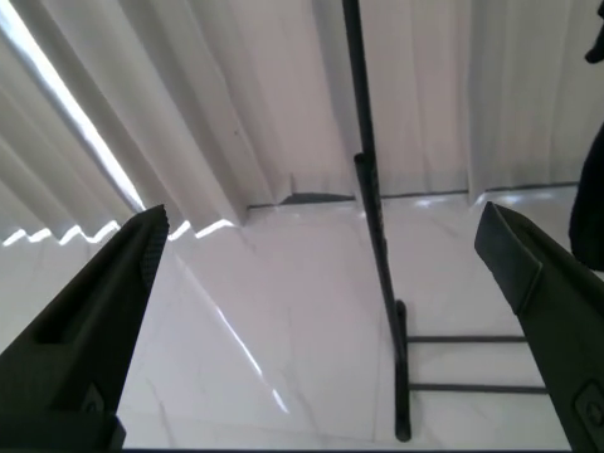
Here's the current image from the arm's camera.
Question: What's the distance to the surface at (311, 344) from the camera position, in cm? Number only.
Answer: 128.3

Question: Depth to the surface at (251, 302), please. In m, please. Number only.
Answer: 1.449

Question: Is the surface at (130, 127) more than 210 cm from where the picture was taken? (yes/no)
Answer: No.

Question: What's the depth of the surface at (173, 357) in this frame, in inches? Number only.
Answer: 53.9

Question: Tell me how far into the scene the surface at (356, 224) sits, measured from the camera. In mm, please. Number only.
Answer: 1574

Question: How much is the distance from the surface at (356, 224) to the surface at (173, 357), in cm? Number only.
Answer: 82.0

